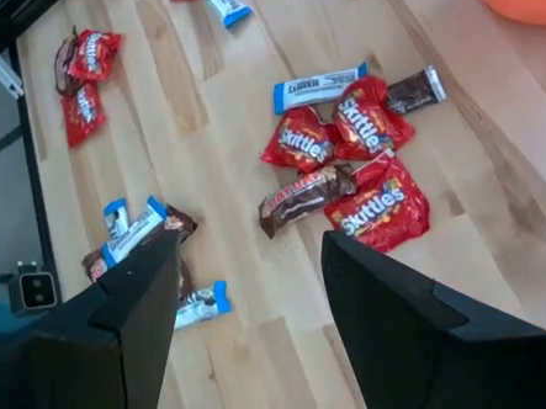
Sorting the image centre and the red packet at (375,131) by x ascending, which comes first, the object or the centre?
the centre
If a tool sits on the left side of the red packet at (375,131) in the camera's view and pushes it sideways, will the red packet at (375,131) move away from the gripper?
yes
